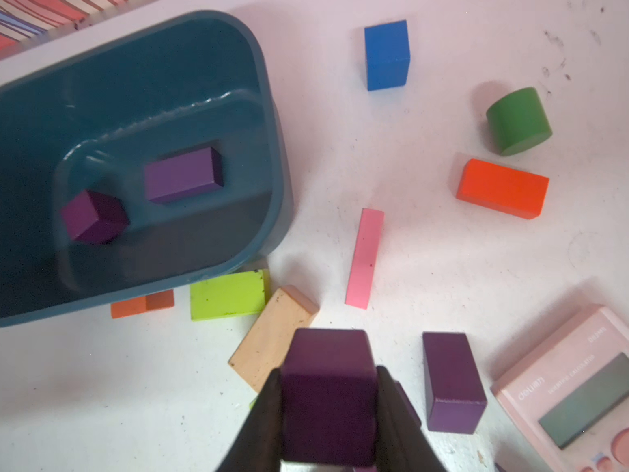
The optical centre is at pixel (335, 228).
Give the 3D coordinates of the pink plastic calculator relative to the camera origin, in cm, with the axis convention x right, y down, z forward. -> (15.3, 9.2, 15.8)
